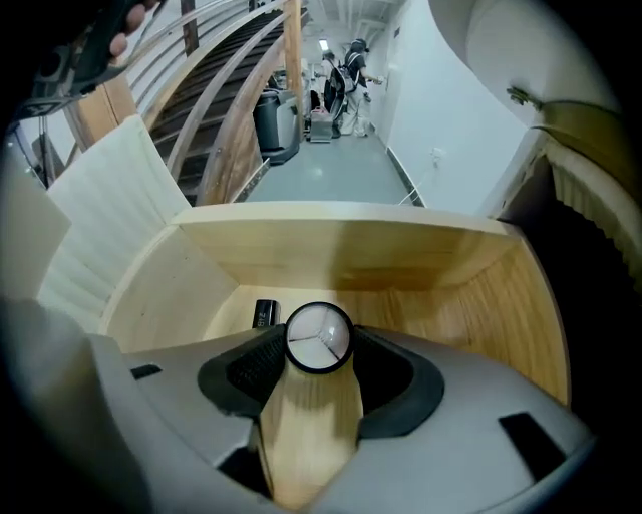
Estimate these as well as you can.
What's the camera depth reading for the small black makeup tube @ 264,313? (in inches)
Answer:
5.3
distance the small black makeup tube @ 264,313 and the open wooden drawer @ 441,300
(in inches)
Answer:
7.8
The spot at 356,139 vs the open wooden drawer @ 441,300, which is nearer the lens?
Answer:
open wooden drawer @ 441,300
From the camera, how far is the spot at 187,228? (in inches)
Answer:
3.3
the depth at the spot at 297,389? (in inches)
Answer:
4.4
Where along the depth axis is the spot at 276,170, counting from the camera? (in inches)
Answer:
53.3
